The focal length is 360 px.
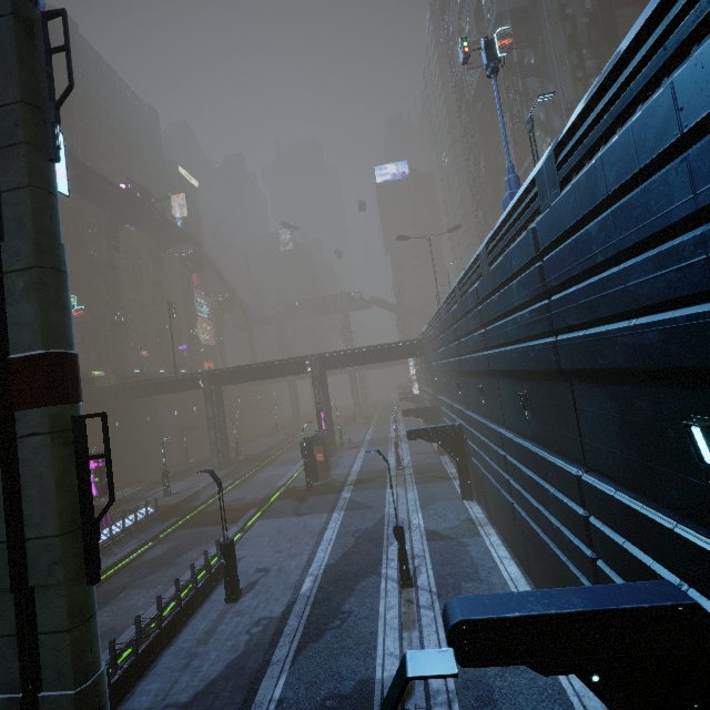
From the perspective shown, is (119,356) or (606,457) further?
(119,356)

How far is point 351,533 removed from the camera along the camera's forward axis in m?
20.5

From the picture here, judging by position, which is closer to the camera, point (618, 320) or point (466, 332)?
point (618, 320)

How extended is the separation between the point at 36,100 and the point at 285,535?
21589mm

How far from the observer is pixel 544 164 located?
8.49m

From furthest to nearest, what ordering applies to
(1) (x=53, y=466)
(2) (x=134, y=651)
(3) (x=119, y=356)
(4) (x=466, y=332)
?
(3) (x=119, y=356)
(4) (x=466, y=332)
(2) (x=134, y=651)
(1) (x=53, y=466)

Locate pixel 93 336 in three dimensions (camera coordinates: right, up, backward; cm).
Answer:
(-4080, 286, -5544)

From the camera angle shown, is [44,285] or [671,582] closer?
[671,582]

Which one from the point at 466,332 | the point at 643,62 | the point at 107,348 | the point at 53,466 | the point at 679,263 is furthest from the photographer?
the point at 107,348

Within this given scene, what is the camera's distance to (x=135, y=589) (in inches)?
776

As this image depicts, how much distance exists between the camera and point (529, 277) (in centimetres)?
923

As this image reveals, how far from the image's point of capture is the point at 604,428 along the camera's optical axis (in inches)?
285

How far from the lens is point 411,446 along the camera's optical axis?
1615 inches

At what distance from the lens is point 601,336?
649 centimetres

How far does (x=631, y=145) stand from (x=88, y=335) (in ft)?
223

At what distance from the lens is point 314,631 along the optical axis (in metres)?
12.8

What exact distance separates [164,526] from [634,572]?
29871 mm

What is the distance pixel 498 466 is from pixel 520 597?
1068 centimetres

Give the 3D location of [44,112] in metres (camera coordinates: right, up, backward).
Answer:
(-6.79, 5.31, -7.78)

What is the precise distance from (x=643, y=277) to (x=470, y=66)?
4399cm

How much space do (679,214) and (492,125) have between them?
54.8m

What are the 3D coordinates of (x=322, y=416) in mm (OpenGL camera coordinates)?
(-3549, -6677, -38500)

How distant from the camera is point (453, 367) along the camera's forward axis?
75.6 feet
